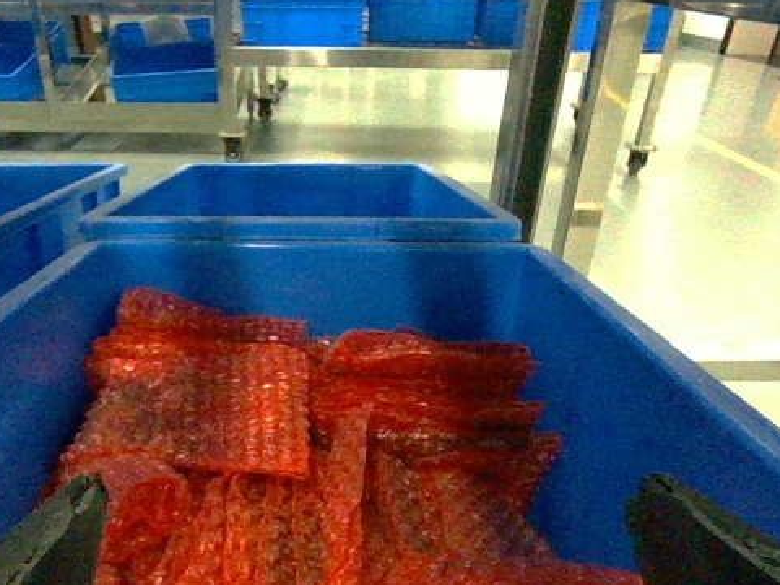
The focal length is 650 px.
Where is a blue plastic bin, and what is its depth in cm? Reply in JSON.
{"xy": [236, 203], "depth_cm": 93.4}
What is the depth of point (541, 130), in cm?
73.0
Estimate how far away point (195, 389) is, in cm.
40.6
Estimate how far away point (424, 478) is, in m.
0.388
